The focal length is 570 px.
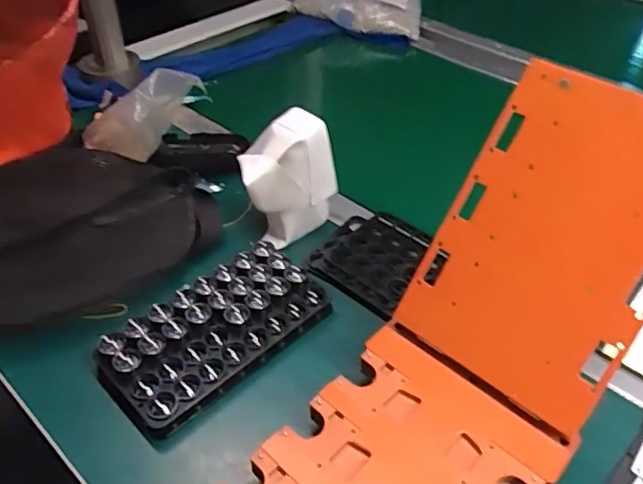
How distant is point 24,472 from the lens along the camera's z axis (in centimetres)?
62.4

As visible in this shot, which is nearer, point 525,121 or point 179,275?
point 525,121

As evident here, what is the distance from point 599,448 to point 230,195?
0.452 metres

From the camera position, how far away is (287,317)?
20.01 inches

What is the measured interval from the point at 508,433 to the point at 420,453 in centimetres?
6.7

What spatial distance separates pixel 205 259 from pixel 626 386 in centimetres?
39.5

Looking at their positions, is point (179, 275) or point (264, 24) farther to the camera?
point (264, 24)

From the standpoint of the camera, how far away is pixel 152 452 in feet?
1.445

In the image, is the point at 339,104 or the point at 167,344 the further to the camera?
the point at 339,104

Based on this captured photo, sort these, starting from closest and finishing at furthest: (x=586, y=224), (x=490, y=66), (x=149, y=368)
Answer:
(x=586, y=224) → (x=149, y=368) → (x=490, y=66)

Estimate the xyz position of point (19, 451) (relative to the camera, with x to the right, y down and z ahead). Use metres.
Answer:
(-0.334, 0.232, 0.627)

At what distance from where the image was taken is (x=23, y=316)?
1.602 ft

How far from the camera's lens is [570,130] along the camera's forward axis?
0.413 m

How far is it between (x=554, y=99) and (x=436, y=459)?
0.276 meters

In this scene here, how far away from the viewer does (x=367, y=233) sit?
0.606 m

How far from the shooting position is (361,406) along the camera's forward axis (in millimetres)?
429

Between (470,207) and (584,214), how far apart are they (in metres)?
0.084

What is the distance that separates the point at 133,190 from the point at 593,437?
0.492 metres

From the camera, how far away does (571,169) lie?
16.32 inches

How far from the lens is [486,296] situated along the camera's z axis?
0.443 metres

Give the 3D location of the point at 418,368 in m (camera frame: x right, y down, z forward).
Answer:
(0.078, 0.102, 0.457)

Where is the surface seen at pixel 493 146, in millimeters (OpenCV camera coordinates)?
(135, -74, 443)

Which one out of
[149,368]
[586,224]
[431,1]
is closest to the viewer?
[586,224]
